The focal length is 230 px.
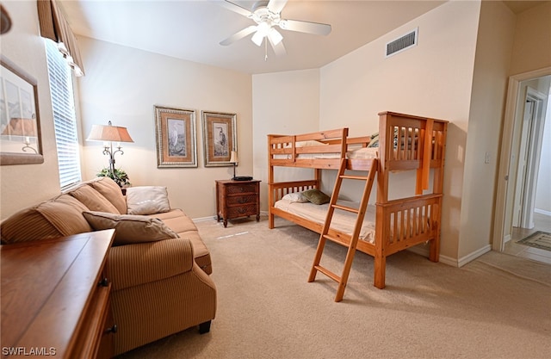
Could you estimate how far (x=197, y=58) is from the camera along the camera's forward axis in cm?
369

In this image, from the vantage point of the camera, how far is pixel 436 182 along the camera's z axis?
248 centimetres

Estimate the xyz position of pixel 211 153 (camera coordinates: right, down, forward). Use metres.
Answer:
(-1.15, -0.47, 4.06)

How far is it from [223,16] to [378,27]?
1908 mm

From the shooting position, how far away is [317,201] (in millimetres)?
3311

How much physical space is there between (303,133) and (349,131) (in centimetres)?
97

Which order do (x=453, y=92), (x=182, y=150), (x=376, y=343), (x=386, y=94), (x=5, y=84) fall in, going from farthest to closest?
1. (x=182, y=150)
2. (x=386, y=94)
3. (x=453, y=92)
4. (x=376, y=343)
5. (x=5, y=84)

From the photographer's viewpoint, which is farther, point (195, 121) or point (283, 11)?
point (195, 121)

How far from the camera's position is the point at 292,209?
3.23m

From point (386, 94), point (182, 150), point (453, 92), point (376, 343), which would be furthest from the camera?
point (182, 150)

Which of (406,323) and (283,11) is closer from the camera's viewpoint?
(406,323)

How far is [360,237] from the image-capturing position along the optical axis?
2.20m

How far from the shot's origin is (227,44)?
2492 millimetres

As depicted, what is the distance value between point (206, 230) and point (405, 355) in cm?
291

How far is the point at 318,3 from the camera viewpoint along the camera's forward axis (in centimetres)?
234

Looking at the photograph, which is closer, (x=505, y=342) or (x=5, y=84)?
(x=5, y=84)

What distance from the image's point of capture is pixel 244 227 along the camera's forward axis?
12.2 feet

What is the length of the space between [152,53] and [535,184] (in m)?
6.32

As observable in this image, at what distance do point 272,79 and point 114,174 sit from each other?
10.1 ft

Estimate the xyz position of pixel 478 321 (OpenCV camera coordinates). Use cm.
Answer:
(146, 102, 162)

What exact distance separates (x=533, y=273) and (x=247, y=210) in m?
3.51

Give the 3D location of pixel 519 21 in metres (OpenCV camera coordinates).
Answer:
(2.76, -1.78, 2.55)

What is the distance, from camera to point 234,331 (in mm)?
1532
